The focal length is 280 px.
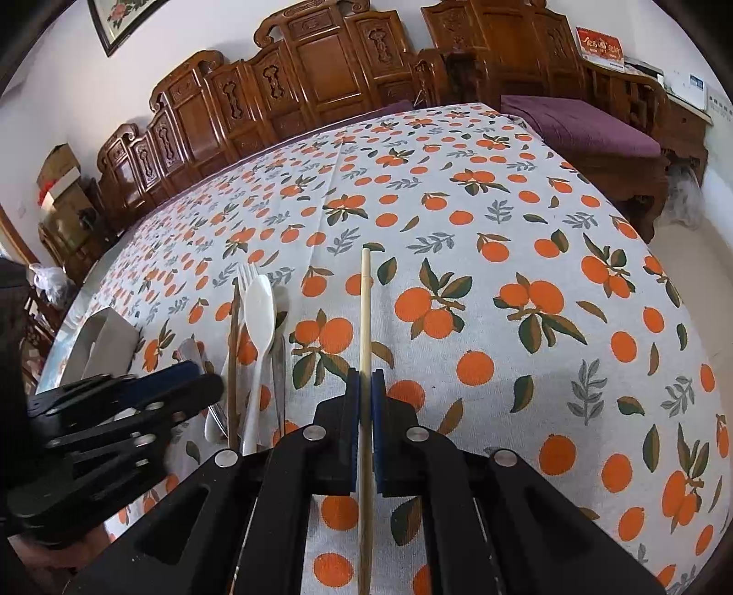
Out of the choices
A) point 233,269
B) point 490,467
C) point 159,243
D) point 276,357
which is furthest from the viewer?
point 159,243

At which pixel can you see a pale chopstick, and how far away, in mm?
(365, 311), 162 mm

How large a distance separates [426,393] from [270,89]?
4.441ft

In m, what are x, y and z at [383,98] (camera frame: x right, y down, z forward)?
(0.075, -0.864, 0.923)

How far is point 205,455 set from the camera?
15.3cm

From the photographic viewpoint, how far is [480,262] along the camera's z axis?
0.618 ft

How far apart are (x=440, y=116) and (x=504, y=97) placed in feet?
2.220

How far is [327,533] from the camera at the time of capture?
0.109 metres

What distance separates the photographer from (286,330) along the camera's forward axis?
0.660 feet

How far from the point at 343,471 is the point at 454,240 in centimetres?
18.8

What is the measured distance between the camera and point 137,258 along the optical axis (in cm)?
46.6

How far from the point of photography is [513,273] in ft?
0.572

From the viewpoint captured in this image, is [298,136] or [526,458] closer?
[526,458]

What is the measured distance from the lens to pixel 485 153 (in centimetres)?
28.8

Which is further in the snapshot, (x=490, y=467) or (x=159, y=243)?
(x=159, y=243)

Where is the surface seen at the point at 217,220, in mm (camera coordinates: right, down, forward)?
(-232, -140, 388)

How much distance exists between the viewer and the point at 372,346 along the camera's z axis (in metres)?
0.173

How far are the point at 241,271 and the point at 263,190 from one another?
20.2cm
